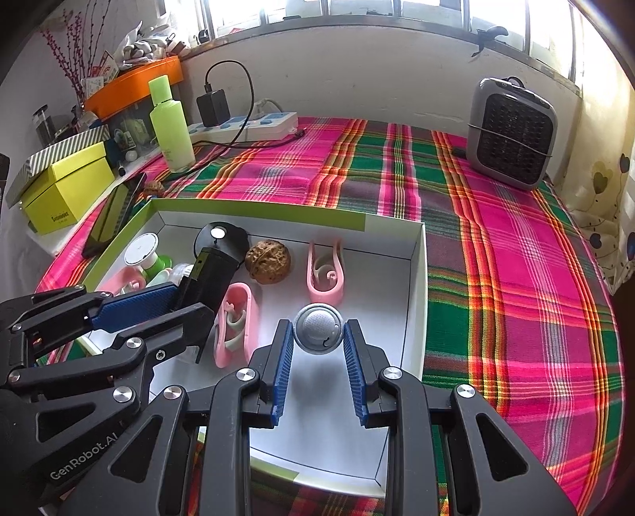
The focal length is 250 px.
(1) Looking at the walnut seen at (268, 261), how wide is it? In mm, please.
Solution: roughly 29 mm
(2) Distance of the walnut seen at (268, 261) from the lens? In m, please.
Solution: roughly 0.147 m
